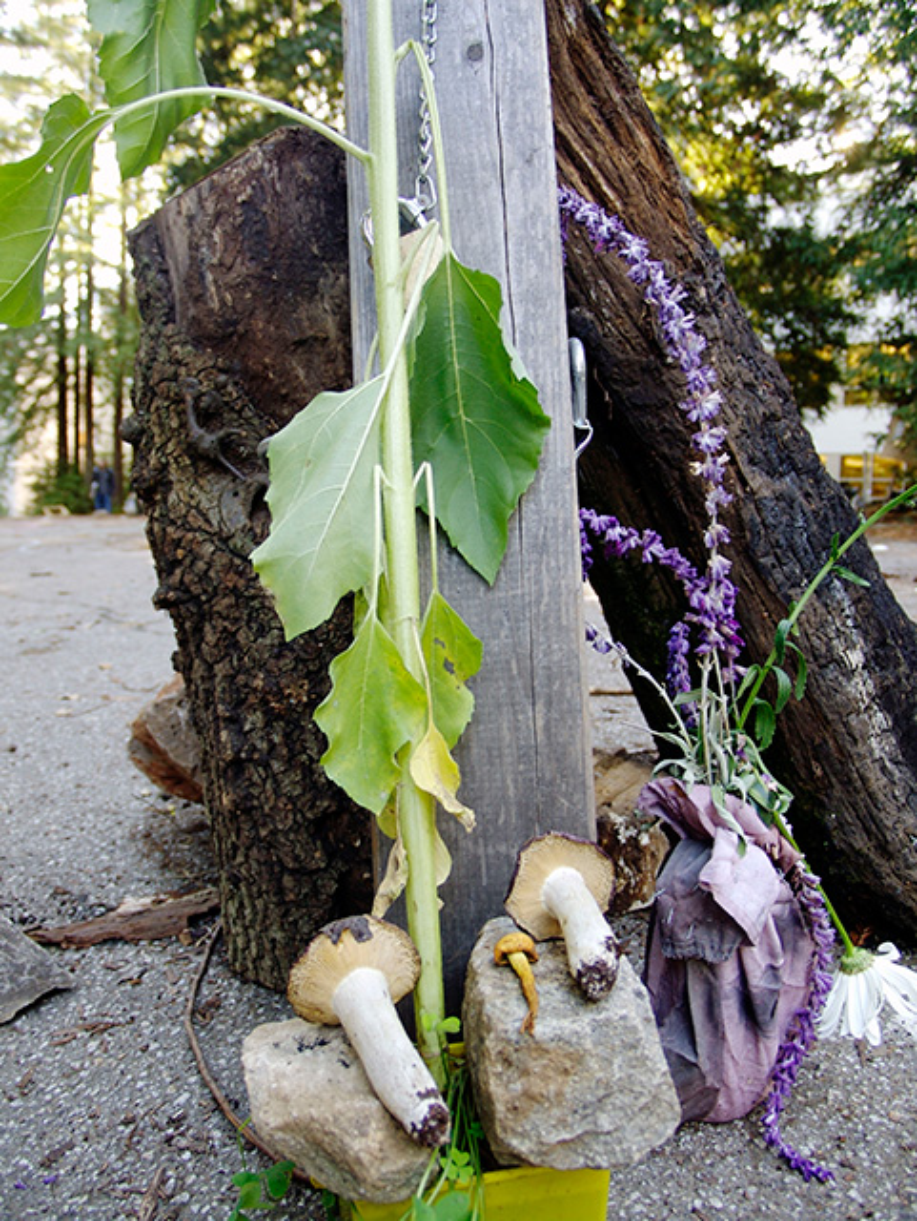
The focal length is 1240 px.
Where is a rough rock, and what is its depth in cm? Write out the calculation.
Pixel: (565, 1065)
Edge pixels: (471, 954), (641, 1157)
Apparent size = √((641 - 471)² + (1157 - 954)²) = 265 px
Real size ≈ 13.3 cm
Depth = focal length · real size / apparent size = 1240 · 13.3 / 265 = 62.2 cm
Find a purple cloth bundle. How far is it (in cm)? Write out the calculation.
Pixel: (723, 952)
Edge pixels: (708, 788), (731, 1117)
Apparent size = √((731 - 708)² + (1117 - 788)²) = 330 px
Real size ≈ 21.1 cm
Depth = focal length · real size / apparent size = 1240 · 21.1 / 330 = 79.3 cm
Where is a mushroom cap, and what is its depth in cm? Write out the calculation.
Pixel: (346, 958)
Edge pixels: (286, 993), (408, 937)
Apparent size = √((408 - 286)² + (993 - 937)²) = 134 px
Real size ≈ 7.2 cm
Depth = focal length · real size / apparent size = 1240 · 7.2 / 134 = 66.6 cm
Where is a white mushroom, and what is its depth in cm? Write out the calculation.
Pixel: (370, 1017)
Edge pixels: (328, 924), (433, 1147)
Apparent size = √((433 - 328)² + (1147 - 924)²) = 246 px
Real size ≈ 13.1 cm
Depth = focal length · real size / apparent size = 1240 · 13.1 / 246 = 66.0 cm
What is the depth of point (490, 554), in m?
0.803
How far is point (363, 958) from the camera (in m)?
0.667
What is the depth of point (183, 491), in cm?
92.9
